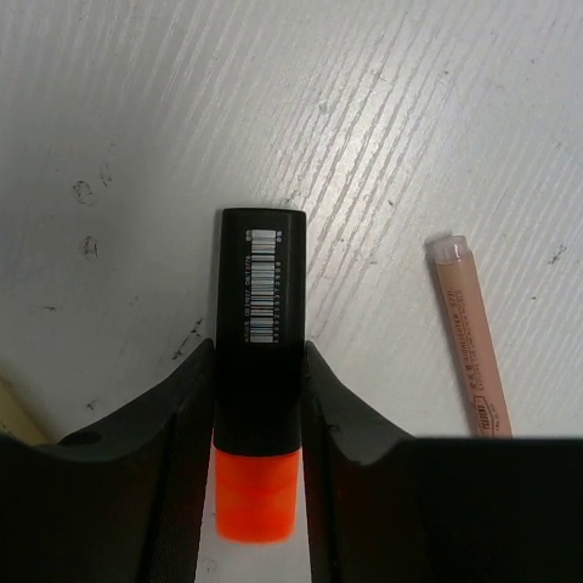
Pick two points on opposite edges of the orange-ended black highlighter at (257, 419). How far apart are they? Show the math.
Actual size ≈ 10.4 cm
Opposite edges: (255, 542), (263, 209)
Apparent size = √((263 - 255)² + (542 - 209)²) = 333 px
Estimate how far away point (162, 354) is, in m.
0.149
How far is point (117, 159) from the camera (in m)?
0.133
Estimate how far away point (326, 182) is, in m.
0.143
